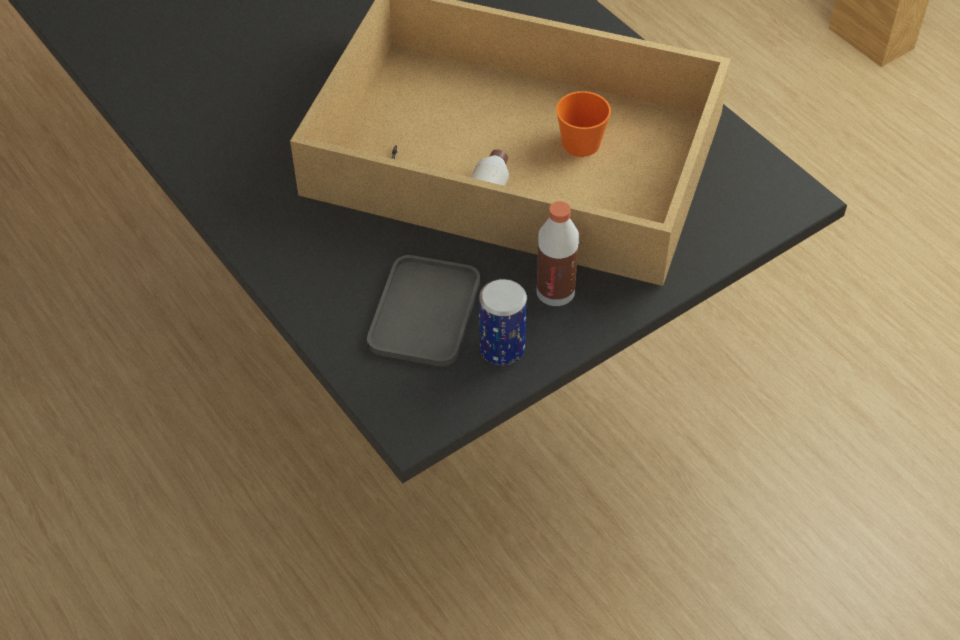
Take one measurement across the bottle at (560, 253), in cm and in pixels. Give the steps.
Real size: about 5.6 cm
Opposite edges: (538, 252), (577, 254)
Size in the image = sqrt((577 - 538)^2 + (254 - 252)^2) = 39 px
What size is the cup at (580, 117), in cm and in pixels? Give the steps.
Real size: about 10.5 cm
Opposite edges: (569, 153), (589, 92)
Size in the image = sqrt((589 - 569)^2 + (153 - 92)^2) = 64 px
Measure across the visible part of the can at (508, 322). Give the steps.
Real size: about 6.3 cm
Opposite edges: (480, 322), (525, 322)
Size in the image = 525 - 480 = 45 px
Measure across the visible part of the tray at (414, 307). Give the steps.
Real size: about 13.9 cm
Opposite edges: (381, 297), (467, 323)
Size in the image = sqrt((467 - 381)^2 + (323 - 297)^2) = 90 px
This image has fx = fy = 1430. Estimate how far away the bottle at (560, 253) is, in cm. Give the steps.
Depth = focal length * real size / size in the image = 1430 * 5.6 / 39 = 205.3 cm
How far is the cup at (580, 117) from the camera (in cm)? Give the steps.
Depth = focal length * real size / size in the image = 1430 * 10.5 / 64 = 234.6 cm
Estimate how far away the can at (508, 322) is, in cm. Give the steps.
Depth = focal length * real size / size in the image = 1430 * 6.3 / 45 = 200.2 cm
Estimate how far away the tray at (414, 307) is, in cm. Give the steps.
Depth = focal length * real size / size in the image = 1430 * 13.9 / 90 = 220.9 cm
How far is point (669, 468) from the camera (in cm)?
268.1
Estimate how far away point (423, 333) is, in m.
2.11
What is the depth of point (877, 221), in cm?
307.2
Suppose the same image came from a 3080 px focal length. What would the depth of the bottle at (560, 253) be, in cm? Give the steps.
Depth = focal length * real size / size in the image = 3080 * 5.6 / 39 = 442.3 cm
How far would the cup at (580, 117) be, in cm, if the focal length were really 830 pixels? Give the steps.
Depth = focal length * real size / size in the image = 830 * 10.5 / 64 = 136.2 cm
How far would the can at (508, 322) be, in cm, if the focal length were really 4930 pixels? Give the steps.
Depth = focal length * real size / size in the image = 4930 * 6.3 / 45 = 690.2 cm
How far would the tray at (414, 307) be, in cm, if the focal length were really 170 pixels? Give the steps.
Depth = focal length * real size / size in the image = 170 * 13.9 / 90 = 26.3 cm
